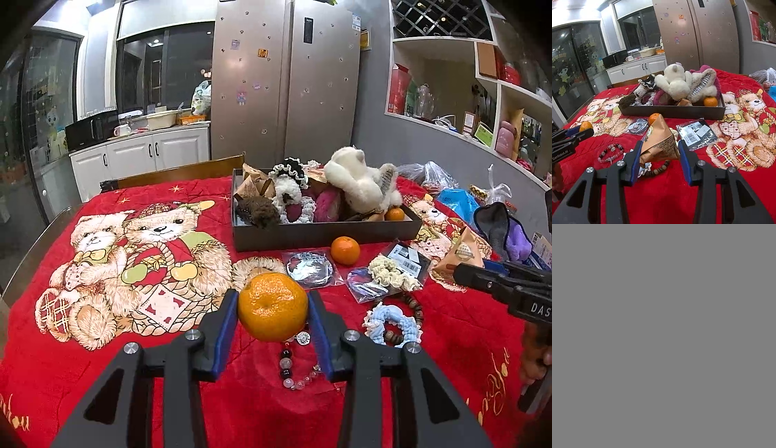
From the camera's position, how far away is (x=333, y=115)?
1.133 m

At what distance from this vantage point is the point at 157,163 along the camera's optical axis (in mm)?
1442

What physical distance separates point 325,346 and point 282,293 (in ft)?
0.125

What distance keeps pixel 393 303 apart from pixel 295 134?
3.926 feet

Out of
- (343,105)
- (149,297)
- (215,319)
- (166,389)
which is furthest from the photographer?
(343,105)

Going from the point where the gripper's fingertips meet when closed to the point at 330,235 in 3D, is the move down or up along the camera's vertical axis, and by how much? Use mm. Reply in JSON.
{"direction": "up", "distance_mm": 38}

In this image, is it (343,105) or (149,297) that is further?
(343,105)

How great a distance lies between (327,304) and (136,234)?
29.4cm

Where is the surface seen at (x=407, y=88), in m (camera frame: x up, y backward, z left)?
(0.816, -0.763, -0.737)

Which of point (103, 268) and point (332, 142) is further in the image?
point (332, 142)

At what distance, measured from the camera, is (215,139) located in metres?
1.106

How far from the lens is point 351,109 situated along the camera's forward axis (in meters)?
1.126

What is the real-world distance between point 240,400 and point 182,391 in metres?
0.112

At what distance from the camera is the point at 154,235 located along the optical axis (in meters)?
0.288

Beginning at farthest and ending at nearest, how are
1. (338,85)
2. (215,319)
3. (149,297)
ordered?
(338,85), (149,297), (215,319)

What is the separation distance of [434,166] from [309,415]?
30.65 inches

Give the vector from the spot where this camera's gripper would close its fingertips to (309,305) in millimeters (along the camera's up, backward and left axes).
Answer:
(-1, 23, -20)

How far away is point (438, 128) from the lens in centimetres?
64.1

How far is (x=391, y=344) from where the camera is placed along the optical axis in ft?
0.540

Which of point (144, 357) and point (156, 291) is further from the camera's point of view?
point (156, 291)

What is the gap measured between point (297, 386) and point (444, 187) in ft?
2.277

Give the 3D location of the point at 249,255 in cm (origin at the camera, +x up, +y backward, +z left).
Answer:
(-2.3, -26.8, 2.9)

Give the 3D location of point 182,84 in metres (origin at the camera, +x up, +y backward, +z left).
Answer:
(1.420, -1.450, 0.825)

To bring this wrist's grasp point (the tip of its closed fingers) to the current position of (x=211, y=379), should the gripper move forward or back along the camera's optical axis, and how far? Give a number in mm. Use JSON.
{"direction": "back", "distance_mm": 67}

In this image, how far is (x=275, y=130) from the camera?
3.753 ft

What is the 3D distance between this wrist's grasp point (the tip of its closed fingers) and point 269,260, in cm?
13.3

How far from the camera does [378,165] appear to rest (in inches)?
44.55
